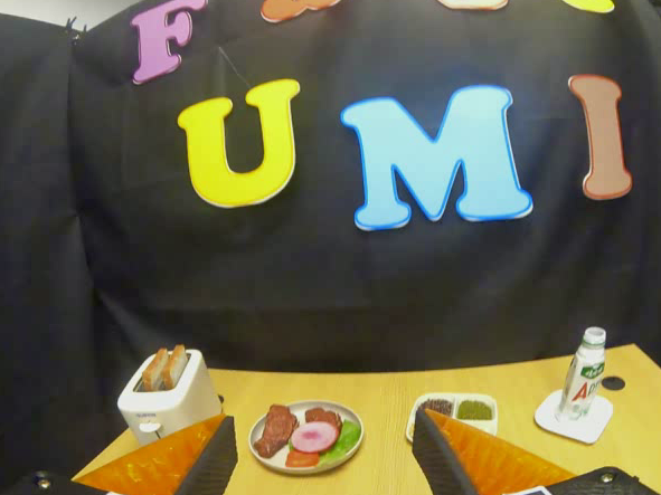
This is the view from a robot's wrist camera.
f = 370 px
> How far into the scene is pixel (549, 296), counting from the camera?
72.4 cm
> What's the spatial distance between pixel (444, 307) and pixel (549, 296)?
25.5 cm
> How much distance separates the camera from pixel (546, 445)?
44.9 cm
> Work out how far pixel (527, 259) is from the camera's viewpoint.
71.7 cm
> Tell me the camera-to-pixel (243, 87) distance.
75.8 cm
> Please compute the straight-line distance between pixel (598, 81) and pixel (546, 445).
88.1 cm
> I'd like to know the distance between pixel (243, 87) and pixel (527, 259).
77.2 cm
